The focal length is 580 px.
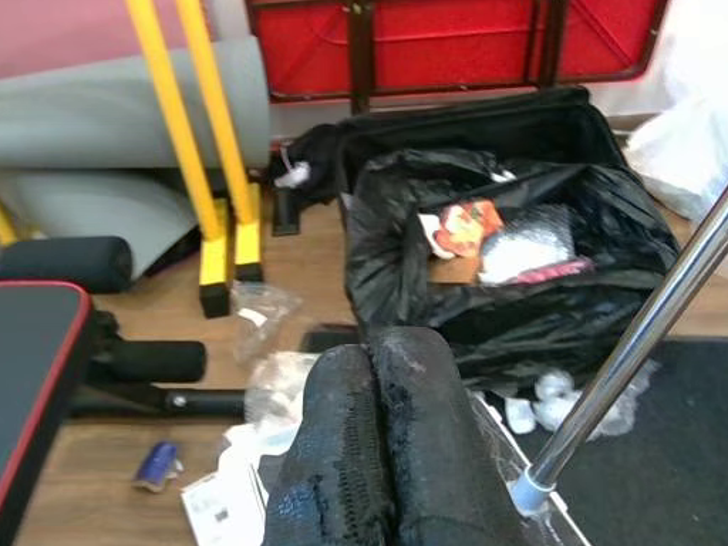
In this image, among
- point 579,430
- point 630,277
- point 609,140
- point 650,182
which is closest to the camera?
point 579,430

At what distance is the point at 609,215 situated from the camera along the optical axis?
950 mm

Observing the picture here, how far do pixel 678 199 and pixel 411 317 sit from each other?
0.760 metres

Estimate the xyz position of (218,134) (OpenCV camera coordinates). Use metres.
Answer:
(-0.279, -0.269, 1.097)

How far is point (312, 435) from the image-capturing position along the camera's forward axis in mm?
74

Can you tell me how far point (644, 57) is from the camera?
125.9 centimetres

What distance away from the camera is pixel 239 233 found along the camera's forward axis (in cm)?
123.1

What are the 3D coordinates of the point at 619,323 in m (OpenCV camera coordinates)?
(0.382, 0.075, 0.864)

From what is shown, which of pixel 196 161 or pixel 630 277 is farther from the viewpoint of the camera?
pixel 196 161

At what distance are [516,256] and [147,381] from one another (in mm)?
626

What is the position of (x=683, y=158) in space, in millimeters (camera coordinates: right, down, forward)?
(681, -244, 1229)

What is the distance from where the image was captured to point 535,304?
86.7 centimetres

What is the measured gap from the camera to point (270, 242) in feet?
4.255

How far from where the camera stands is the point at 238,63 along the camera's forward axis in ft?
3.703

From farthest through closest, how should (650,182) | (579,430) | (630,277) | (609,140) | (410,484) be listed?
1. (650,182)
2. (609,140)
3. (630,277)
4. (579,430)
5. (410,484)

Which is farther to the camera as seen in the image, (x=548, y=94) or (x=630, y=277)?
(x=548, y=94)

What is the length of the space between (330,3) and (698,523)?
43.79 inches

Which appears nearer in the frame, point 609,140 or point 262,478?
point 262,478

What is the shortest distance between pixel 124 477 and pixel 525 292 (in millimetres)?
686

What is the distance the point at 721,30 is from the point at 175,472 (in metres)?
1.430

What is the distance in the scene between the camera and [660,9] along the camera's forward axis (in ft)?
3.908

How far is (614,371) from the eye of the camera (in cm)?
40.9

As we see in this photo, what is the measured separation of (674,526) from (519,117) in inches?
27.13
